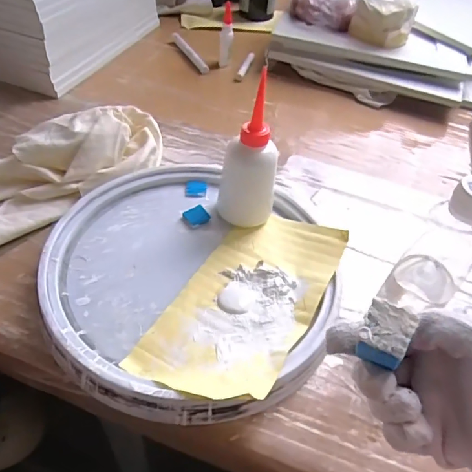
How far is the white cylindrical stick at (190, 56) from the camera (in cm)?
82.3
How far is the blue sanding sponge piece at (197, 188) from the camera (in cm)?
54.7
